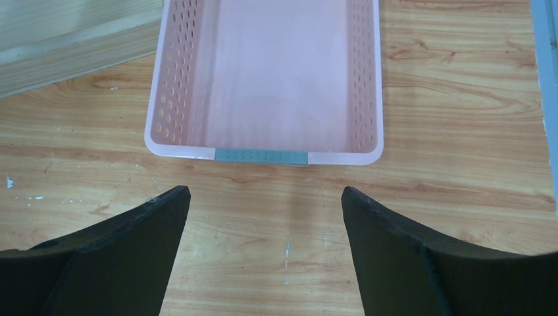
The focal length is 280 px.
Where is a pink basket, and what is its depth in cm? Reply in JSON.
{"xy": [266, 98], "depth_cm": 34.1}
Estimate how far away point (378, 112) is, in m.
0.247
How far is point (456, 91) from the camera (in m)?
0.340
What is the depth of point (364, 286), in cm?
11.4
